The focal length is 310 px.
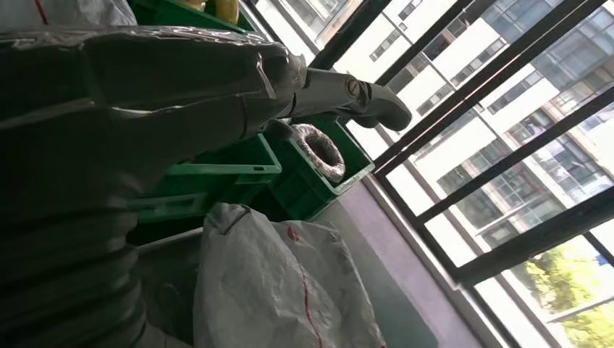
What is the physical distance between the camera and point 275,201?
0.578 metres

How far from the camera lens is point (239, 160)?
0.501m

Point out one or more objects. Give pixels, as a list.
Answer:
- package (283,291)
